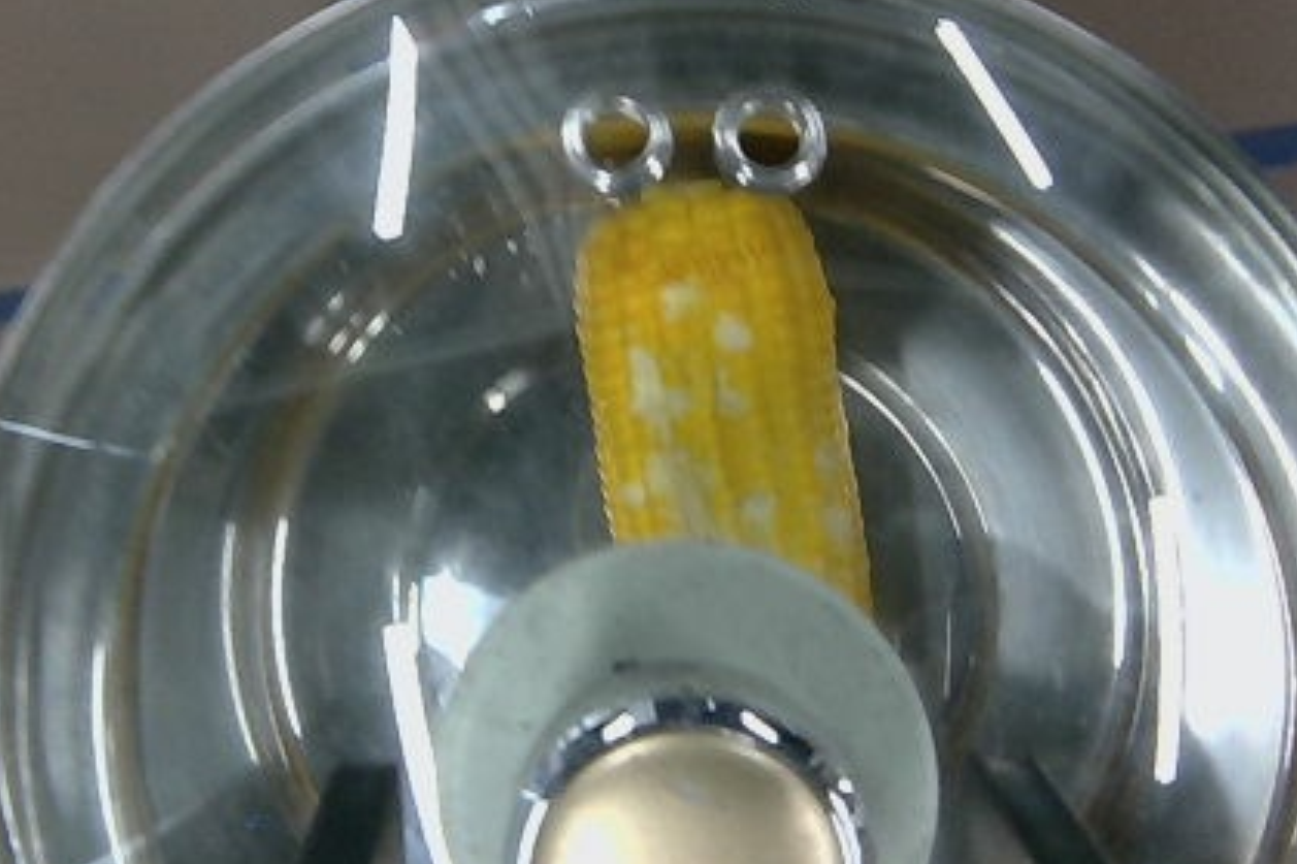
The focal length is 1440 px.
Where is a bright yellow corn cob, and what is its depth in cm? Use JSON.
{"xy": [701, 292], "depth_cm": 27.0}
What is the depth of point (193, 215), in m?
0.240
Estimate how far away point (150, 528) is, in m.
0.257
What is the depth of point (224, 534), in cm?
28.0
